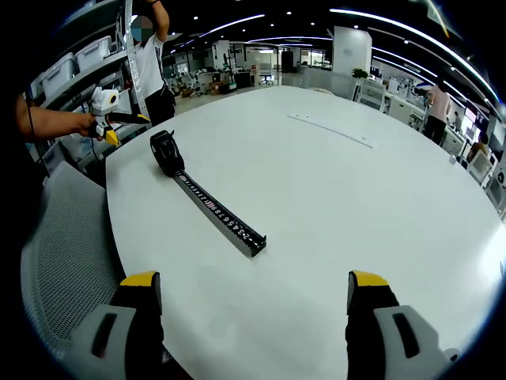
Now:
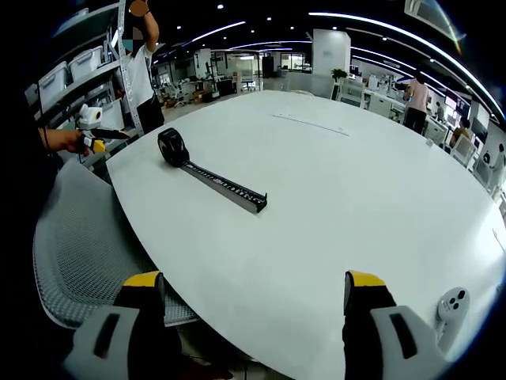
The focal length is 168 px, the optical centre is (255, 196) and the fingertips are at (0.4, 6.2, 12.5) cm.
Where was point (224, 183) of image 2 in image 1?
[217, 209]
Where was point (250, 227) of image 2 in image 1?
[244, 272]
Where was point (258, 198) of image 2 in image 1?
[256, 238]
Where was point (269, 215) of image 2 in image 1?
[268, 261]
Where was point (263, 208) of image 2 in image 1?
[260, 250]
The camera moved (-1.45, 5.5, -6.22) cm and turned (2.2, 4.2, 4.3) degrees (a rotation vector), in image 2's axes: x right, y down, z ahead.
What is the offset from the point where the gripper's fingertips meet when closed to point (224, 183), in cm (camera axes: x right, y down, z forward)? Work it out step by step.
Same point in image 1: (217, 209)
Lens distortion: small
With the camera's turn undone = (217, 209) rotated by (-2.2, -4.2, -4.3) degrees = (205, 219)
Parallax in y = 219 - 183 = 36 px
Pixels from centre = 219 - 196 = 23 px
Depth = (focal length * move down - pixels from centre * move ahead) / parallax = (168 * 5.5 - 23 * (-6.22)) / 36 = (924 - (-143.06)) / 36 = 1067.06 / 36 = 29.6 cm
Right of the camera = (x - centre x) * depth / focal length = (224 - 255) * 29.6 / 168 = -5.5 cm
Down from the camera = (y - centre y) * depth / focal length = (183 - 196) * 29.6 / 168 = -2.3 cm
Offset = (right, down, depth) - fingertips = (-5.5, -2.3, 29.6) - (0.4, 6.2, 12.5) = (-5.9, -8.5, 17.1) cm
Between the fingers? no
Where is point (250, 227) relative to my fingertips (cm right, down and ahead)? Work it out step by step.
Same point in image 1: (244, 272)
Lens distortion: too large to triangulate
Depth ~ 23.7 cm
Right of the camera = (x - centre x) * depth / focal length = (250 - 255) * 23.7 / 168 = -0.7 cm
Down from the camera = (y - centre y) * depth / focal length = (227 - 196) * 23.7 / 168 = 4.4 cm
Offset = (right, down, depth) - fingertips = (-0.7, 4.4, 23.7) - (0.4, 6.2, 12.5) = (-1.1, -1.8, 11.2) cm
Between the fingers? no
